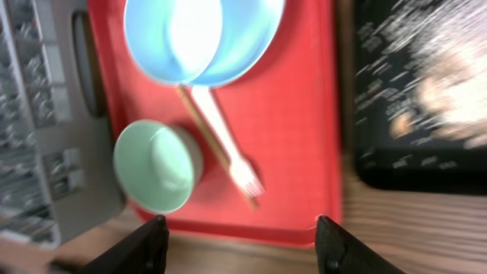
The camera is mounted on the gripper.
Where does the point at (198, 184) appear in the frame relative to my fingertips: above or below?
Above.
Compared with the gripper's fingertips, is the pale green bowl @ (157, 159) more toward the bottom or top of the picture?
Top.
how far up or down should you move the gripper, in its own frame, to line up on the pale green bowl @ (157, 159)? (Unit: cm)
10.4 cm down.
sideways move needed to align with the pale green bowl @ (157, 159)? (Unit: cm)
12.0 cm to the left.
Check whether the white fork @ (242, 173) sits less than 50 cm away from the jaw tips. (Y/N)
Y.
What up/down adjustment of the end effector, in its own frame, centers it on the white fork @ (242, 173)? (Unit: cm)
9.8 cm down.
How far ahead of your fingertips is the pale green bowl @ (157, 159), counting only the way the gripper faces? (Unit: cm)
Approx. 23.3 cm.
